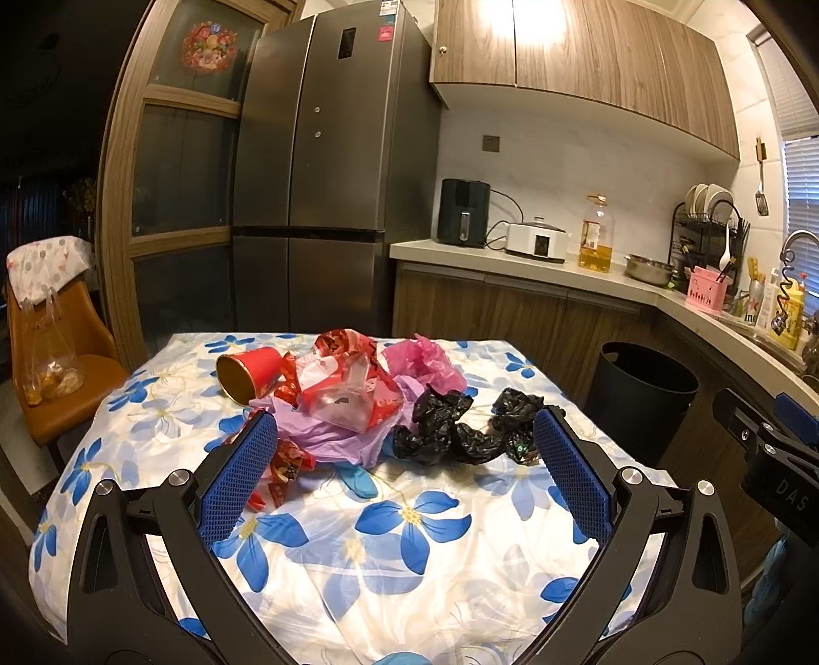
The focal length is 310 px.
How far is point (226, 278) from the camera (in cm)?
126.9
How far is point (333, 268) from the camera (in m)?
1.044
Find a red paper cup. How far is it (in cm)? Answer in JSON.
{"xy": [249, 375], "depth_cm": 34.8}
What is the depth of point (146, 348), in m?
0.895
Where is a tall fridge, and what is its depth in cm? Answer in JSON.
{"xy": [337, 151], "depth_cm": 90.8}
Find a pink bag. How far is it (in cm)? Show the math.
Location: (419, 358)
Endpoints: (385, 348), (462, 375)
Size in the image = √((462 − 385)² + (375 − 348)²) = 82 px
Physical size ≈ 11.5 cm
Depth = focal length × physical size ÷ size in the image = 310 × 11.5 ÷ 82 = 43.5 cm
